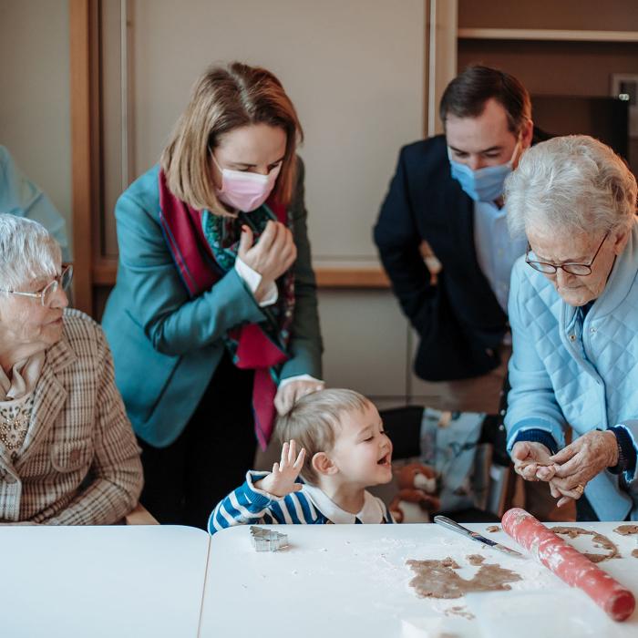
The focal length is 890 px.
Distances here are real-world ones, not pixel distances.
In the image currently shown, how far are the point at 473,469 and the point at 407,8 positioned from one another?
1496mm

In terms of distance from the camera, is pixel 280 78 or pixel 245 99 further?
pixel 280 78

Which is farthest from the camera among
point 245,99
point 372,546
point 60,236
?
point 60,236

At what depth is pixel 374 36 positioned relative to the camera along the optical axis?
9.57ft

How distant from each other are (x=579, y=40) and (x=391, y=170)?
88 cm

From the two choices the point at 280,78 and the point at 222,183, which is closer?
the point at 222,183

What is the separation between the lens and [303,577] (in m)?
1.33

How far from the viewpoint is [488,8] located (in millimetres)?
3277

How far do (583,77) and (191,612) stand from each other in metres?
2.74

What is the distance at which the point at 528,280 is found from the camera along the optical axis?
71.8 inches

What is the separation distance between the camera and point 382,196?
3.03 metres

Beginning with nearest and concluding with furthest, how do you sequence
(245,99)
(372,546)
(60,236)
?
1. (372,546)
2. (245,99)
3. (60,236)

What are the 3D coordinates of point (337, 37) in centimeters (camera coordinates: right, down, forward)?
(6, -92, 292)

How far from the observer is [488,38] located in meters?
3.21

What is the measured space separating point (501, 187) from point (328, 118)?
86 cm

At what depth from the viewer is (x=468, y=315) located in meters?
2.69

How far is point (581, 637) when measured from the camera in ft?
3.76

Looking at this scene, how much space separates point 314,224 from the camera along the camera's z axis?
9.94 ft

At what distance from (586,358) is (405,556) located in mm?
609

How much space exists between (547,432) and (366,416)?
394 millimetres

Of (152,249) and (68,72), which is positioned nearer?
(152,249)

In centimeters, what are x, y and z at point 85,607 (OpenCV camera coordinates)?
(-32, 40, 123)

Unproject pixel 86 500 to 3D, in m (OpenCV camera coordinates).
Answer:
(-0.49, 0.38, 1.89)
